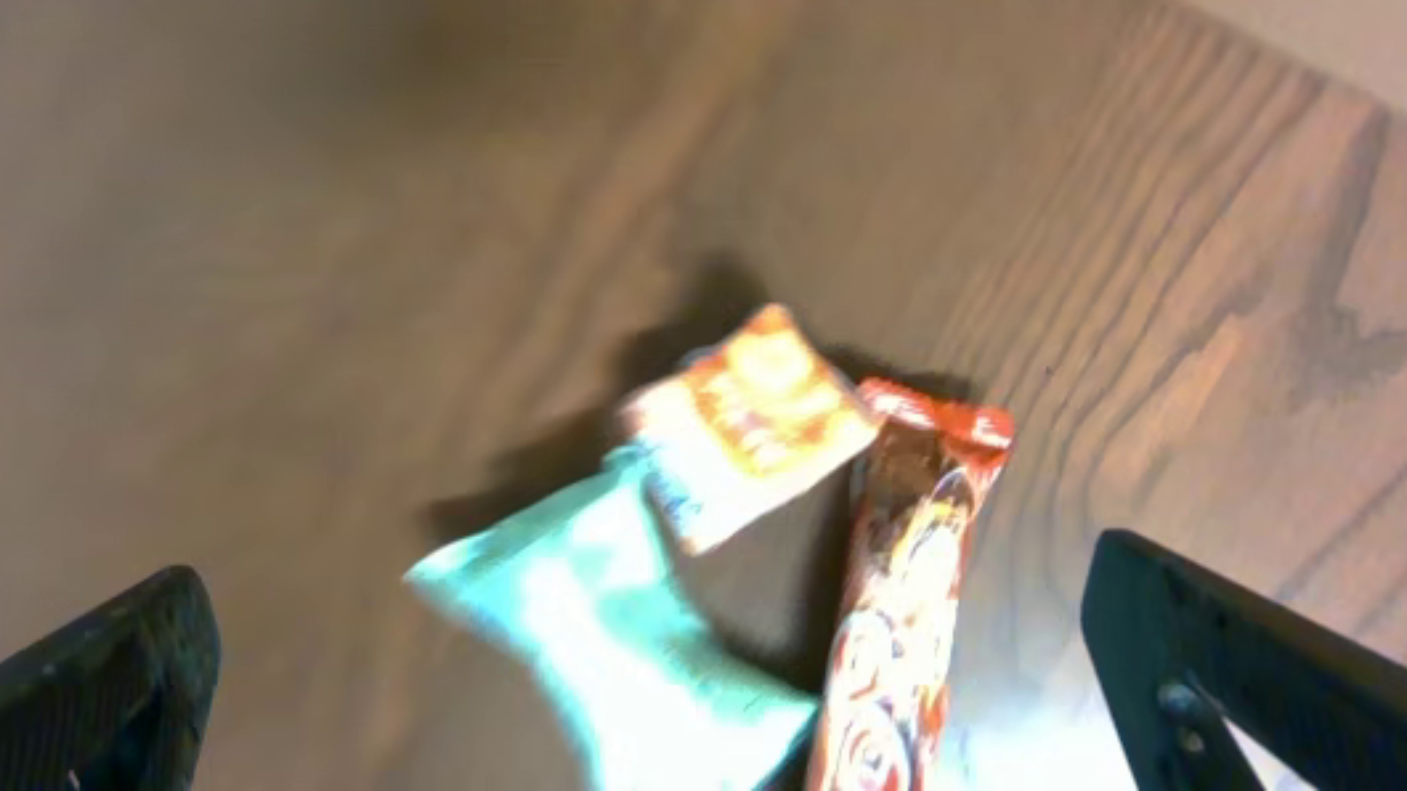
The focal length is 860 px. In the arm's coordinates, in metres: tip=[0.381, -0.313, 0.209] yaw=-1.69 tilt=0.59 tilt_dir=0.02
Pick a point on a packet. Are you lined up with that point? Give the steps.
Packet: at (752, 420)
Going straight down, the gripper lands at: (685, 508)
Error right in the picture ≈ 0.022 m
Error up in the picture ≈ 0.028 m
Picture right, in the arm's axes = (cos(yaw), sin(yaw)) = (cos(-1.69), sin(-1.69)) = (-0.119, -0.993)
Picture up, in the arm's axes = (-sin(yaw), cos(yaw)) = (0.993, -0.119)
Move = error right × picture right + error up × picture up = 0.022 × (-0.119, -0.993) + 0.028 × (0.993, -0.119) = (0.025, -0.025) m
Target = tip + move = (0.381, -0.313) + (0.025, -0.025) = (0.406, -0.338) m
Length of the move = √(0.025² + (-0.025)²) = 0.035 m
Lined up (within 0.02 m)? 0.035 ≥ 0.02, so no
